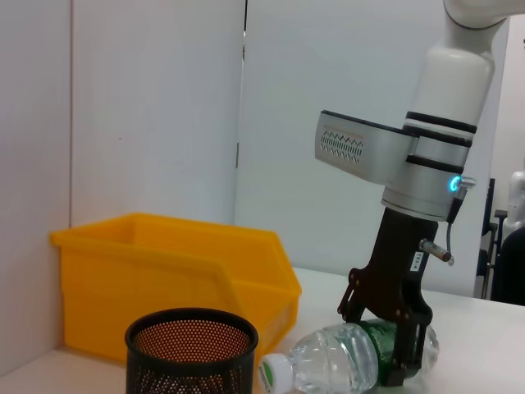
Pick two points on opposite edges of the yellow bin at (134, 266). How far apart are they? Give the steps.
True span ≈ 23.4 cm
Edges: (63, 289), (298, 283)
Apparent span = √((298 − 63)² + (289 − 283)²) = 235 px
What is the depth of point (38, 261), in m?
0.466
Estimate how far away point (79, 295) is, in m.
0.477
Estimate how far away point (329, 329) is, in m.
0.441
